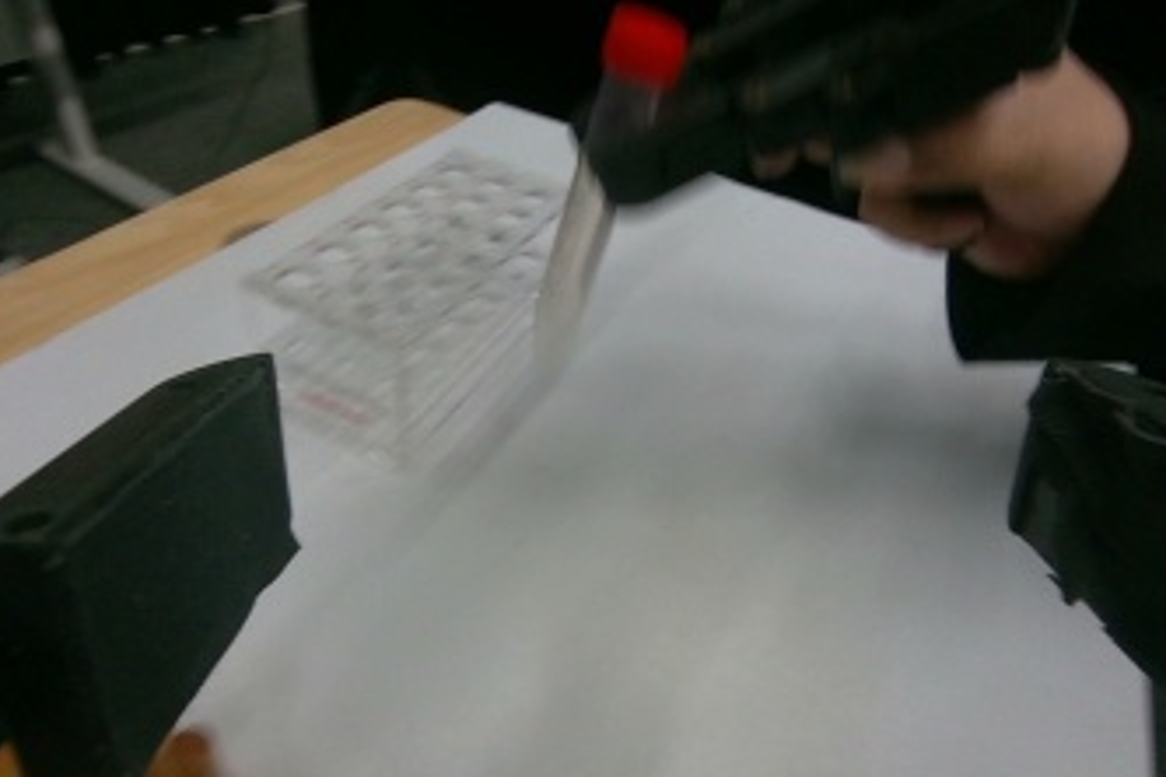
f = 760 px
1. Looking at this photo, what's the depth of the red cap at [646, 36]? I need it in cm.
It's about 19.7cm away.
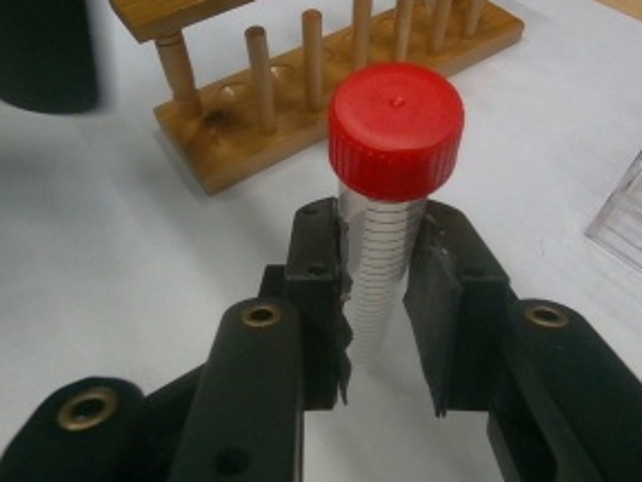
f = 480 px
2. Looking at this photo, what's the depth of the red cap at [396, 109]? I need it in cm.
It's about 5.9cm away.
